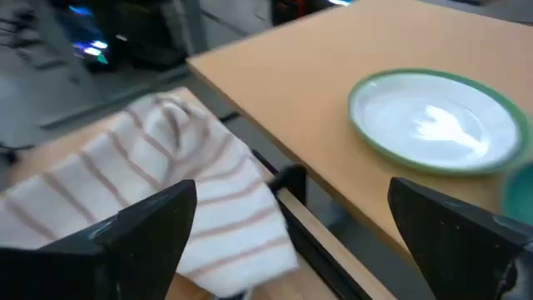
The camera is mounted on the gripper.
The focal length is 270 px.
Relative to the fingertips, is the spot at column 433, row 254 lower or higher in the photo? lower
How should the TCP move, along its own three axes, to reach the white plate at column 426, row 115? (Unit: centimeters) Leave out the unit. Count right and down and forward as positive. 25.8, 4.9, 34.7
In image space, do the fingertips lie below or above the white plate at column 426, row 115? below
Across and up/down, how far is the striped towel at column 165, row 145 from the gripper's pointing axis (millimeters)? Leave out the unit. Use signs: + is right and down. -118, 40
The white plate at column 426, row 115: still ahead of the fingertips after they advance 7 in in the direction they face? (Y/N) Y
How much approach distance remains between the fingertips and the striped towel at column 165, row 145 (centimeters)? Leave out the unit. 17.3
